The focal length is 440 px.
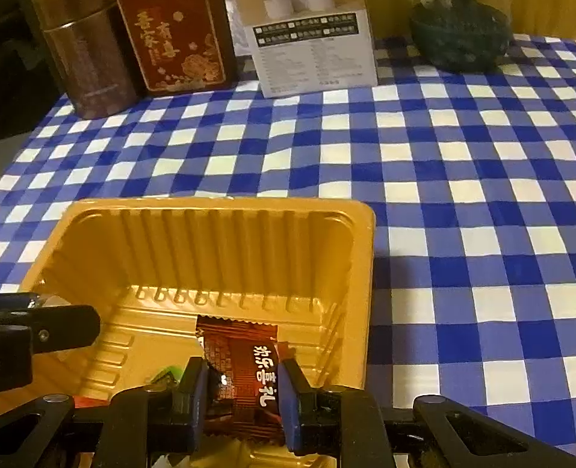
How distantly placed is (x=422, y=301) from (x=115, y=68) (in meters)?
0.45

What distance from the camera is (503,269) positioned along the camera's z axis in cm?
28.3

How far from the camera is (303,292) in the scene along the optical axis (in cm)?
29.6

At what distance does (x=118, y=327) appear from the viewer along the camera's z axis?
0.976 feet

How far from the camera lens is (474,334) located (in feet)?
0.83

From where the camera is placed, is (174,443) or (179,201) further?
(179,201)

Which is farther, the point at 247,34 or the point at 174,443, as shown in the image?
the point at 247,34

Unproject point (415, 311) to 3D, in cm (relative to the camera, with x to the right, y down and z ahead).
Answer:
(8.1, 4.8, 27.3)

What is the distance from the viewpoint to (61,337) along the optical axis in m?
0.16

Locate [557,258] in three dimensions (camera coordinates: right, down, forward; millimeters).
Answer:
(193, 15, 281)

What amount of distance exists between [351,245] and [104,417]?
189mm

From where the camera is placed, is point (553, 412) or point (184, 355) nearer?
point (553, 412)

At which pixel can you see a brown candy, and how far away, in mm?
(244, 375), 136 mm

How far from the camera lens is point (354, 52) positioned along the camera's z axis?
45.1 centimetres

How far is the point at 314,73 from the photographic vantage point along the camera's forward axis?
473mm

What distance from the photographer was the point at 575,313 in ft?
0.81

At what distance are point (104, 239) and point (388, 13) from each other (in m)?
0.47

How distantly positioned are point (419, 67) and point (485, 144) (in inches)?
6.53
